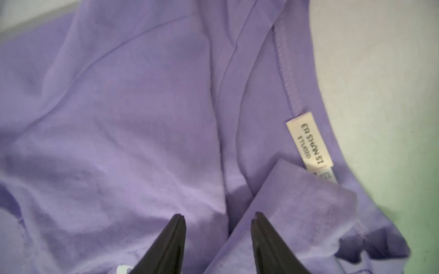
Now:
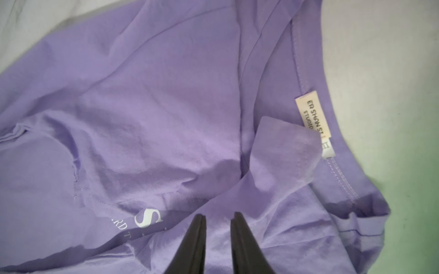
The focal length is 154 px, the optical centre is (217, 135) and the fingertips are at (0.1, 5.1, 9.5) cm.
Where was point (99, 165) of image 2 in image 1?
[47, 227]
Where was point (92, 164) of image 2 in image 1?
[36, 228]
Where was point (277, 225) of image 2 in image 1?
out of view
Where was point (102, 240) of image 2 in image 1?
out of view
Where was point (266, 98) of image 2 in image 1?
[250, 124]
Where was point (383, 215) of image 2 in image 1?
[402, 257]
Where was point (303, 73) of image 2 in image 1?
[293, 90]
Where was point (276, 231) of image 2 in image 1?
out of view
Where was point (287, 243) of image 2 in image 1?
out of view
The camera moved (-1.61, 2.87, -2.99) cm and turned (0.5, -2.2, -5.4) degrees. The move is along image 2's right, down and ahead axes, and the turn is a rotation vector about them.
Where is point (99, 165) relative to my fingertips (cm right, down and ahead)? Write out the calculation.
In image 1: (47, 227)
Lens distortion: small
With the camera's turn undone = (47, 227) rotated by (-0.5, 2.2, 5.4) degrees = (51, 209)
Shift in x = 51 - 99 = -48 px
Pixels from centre = 51 - 217 = -166 px
Depth = (focal length * move right - pixels from centre * move ahead) / shift = (154 * (-1.61) - (-166) * (-2.99)) / (-48) = (-247.94 - 496.34) / (-48) = -744.28 / (-48) = 15.5 cm
Right of the camera ~ -11.8 cm
Down from the camera ~ 2.8 cm
Offset = (right, down, depth) - fingertips = (-11.8, 2.8, 15.5) - (0.1, 5.1, 9.5) = (-11.9, -2.3, 6.0) cm
If I closed now, would that point be between the fingertips? no
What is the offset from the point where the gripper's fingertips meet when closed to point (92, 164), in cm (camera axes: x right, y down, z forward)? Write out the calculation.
In image 1: (36, 228)
Lens distortion: small
With the camera's turn undone = (36, 228) rotated by (-0.5, 2.2, 5.4) degrees = (41, 209)
Shift in x = 41 - 92 = -51 px
Pixels from centre = 41 - 217 = -176 px
Depth = (focal length * move right - pixels from centre * move ahead) / shift = (154 * (-1.61) - (-176) * (-2.99)) / (-51) = (-247.94 - 526.24) / (-51) = -774.18 / (-51) = 15.2 cm
Right of the camera ~ -12.4 cm
Down from the camera ~ 2.6 cm
Offset = (right, down, depth) - fingertips = (-12.4, 2.6, 15.2) - (0.1, 5.1, 9.5) = (-12.5, -2.5, 5.7) cm
If I closed now, would that point be between the fingertips? no
